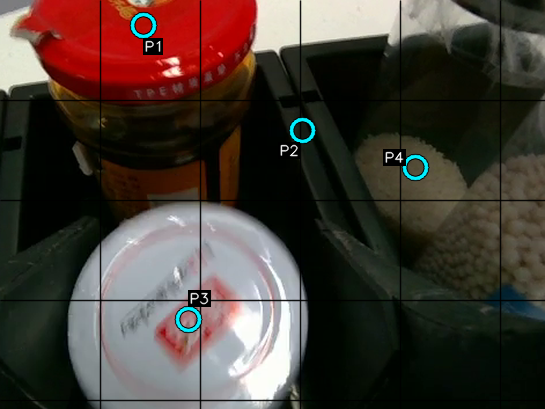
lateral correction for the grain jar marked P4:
Right
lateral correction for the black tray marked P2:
1.4 inches right
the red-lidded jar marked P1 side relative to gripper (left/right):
Left
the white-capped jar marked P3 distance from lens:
3.7 inches
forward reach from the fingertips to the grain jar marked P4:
1.2 inches
